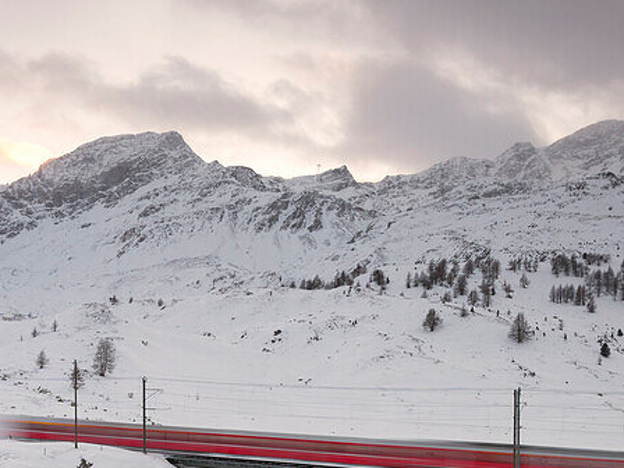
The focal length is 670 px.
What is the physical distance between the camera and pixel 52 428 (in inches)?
1425

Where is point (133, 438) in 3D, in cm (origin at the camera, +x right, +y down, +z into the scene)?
(-942, 1081, 3369)

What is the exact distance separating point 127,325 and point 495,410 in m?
42.2

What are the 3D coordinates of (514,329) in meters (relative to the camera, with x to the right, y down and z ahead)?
(20.99, 10.50, 72.58)

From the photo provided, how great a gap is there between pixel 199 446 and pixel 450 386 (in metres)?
31.1

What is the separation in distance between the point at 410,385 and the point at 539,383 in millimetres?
11402

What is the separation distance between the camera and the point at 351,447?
34082 mm

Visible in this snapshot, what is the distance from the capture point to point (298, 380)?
6187 cm

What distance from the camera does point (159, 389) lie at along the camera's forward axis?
184 ft

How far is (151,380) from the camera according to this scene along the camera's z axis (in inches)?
2298

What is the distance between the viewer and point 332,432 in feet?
142

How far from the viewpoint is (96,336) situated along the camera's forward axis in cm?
6683

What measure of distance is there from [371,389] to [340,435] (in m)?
16.1

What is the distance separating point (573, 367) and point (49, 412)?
47970 mm

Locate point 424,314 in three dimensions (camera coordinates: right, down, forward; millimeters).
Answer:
(12496, 9613, 77959)

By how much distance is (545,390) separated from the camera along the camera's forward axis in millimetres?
57906

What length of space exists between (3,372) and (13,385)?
5739 millimetres

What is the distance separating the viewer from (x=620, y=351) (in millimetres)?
72846
